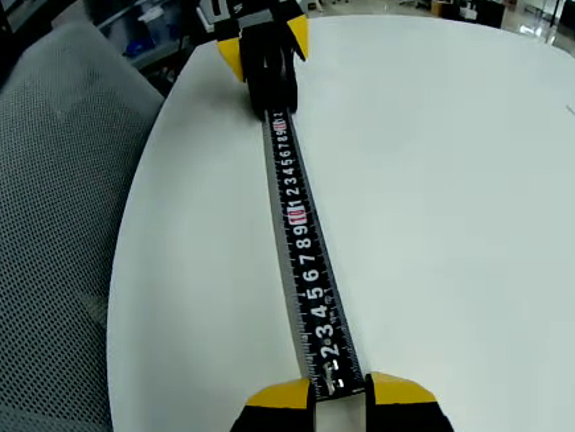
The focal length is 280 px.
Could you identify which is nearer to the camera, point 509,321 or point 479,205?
point 509,321

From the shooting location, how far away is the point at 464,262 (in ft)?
0.458

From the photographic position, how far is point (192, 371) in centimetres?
13.2

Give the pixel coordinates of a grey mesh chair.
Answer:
(21,237)

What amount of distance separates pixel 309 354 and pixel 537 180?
22.8 centimetres

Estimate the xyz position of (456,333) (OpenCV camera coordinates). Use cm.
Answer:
(8.7, 6.1, 11.7)

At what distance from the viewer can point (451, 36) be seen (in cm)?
40.3

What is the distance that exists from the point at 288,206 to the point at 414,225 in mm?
80

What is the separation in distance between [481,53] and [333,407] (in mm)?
552

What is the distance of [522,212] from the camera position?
0.151 m

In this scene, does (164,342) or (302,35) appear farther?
(302,35)

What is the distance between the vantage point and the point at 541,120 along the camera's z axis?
0.216 m

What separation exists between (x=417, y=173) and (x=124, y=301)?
0.229 meters

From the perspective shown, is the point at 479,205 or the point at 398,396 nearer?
the point at 398,396

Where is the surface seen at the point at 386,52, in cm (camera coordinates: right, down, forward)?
(13.0, -24.6, 34.1)

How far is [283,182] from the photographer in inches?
7.40

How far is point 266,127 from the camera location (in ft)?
0.786

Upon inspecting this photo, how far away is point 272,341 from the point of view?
0.135m
